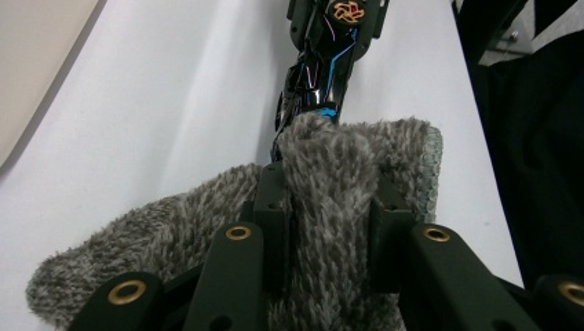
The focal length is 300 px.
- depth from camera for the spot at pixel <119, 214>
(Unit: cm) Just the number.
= 17.1
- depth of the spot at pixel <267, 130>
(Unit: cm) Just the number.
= 20.2
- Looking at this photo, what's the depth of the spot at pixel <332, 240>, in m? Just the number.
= 0.075
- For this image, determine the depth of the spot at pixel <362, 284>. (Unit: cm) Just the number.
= 7.6
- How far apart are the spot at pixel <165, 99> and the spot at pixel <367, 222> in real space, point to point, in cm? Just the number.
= 17.8
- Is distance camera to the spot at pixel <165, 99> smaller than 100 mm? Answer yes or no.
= No.
